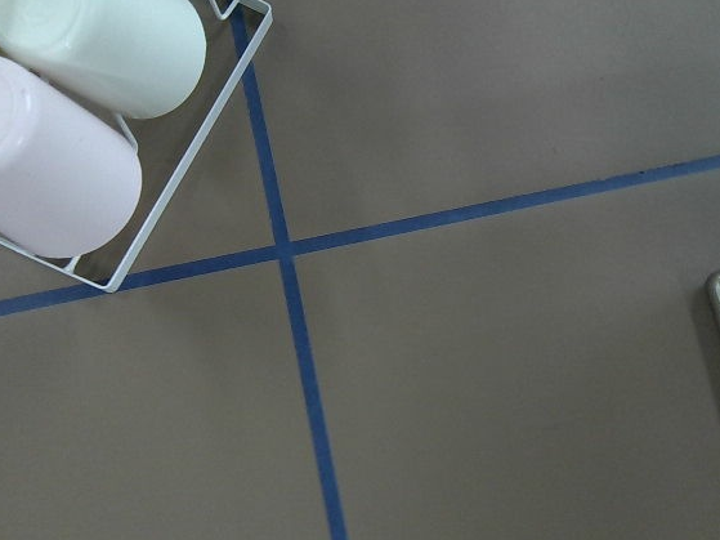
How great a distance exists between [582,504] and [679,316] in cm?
13.8

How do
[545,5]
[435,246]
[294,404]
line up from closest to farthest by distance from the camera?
[294,404], [435,246], [545,5]

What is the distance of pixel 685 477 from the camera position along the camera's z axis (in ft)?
1.216

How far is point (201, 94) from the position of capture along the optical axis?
389 mm

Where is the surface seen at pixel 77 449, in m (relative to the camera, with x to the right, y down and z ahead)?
(-0.160, 0.102, 0.346)

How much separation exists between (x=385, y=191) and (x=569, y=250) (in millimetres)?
128

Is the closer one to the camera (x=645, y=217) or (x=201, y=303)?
(x=201, y=303)

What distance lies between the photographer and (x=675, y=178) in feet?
1.335

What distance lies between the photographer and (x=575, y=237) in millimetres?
393

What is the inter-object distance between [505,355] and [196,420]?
0.192m

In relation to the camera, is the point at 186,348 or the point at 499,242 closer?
the point at 186,348

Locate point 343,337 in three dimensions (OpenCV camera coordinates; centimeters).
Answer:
(-1.0, 4.1, 36.9)

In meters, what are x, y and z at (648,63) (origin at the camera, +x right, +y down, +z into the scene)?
(0.207, -0.148, 0.422)

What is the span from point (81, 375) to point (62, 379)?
0.035 ft

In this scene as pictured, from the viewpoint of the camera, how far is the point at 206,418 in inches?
13.95

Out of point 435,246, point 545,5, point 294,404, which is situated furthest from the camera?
point 545,5

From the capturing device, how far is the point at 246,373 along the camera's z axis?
361 mm

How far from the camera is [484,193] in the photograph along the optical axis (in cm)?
39.3

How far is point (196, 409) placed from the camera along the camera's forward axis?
355 millimetres

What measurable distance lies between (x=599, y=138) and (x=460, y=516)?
265 mm

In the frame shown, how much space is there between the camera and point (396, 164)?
1.285ft

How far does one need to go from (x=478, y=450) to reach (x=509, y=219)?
0.148m

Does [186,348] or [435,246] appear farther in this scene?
[435,246]
